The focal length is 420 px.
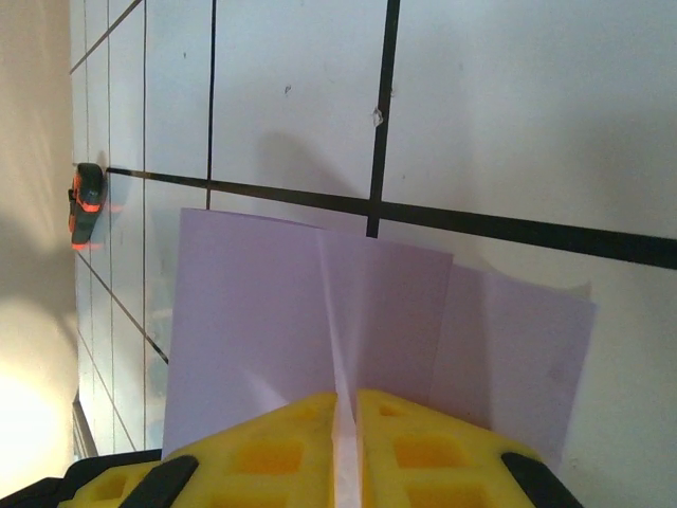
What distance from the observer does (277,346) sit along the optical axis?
117 millimetres

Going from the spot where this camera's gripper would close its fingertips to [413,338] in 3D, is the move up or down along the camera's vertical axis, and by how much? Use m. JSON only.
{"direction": "up", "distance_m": 0.017}

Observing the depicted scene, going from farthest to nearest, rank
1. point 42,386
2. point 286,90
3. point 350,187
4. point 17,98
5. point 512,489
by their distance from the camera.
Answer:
point 42,386
point 17,98
point 286,90
point 350,187
point 512,489

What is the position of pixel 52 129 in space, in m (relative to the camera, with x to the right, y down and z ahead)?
(-0.358, -0.161, 0.518)

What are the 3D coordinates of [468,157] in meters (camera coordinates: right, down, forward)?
(0.024, -0.019, 0.079)

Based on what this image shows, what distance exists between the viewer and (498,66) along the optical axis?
0.073 meters

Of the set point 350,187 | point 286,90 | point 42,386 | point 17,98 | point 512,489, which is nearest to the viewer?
point 512,489

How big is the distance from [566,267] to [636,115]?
23 mm

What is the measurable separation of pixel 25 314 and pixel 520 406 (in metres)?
0.643

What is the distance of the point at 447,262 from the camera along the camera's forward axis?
0.083m

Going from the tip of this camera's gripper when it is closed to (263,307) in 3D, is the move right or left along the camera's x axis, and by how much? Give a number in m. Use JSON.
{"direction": "left", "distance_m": 0.023}

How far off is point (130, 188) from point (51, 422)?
1.625ft

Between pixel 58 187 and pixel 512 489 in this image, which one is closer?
pixel 512 489

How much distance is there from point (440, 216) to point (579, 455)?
0.047 metres

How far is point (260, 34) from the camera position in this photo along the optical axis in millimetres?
135

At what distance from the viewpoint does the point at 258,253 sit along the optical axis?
122 millimetres

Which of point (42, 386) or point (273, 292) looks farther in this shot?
point (42, 386)

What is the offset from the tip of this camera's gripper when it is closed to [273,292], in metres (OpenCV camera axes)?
(-0.020, -0.025, 0.024)

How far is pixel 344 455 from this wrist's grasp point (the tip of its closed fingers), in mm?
17

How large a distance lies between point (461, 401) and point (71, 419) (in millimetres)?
694

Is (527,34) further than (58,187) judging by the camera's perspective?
No

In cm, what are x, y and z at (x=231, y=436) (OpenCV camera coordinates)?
(-1.8, 3.0, 7.0)

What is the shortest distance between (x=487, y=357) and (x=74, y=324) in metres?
0.640

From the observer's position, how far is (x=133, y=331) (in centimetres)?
29.1

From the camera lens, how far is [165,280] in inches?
8.93

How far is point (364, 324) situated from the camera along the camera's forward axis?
96mm

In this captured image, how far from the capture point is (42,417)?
578 millimetres
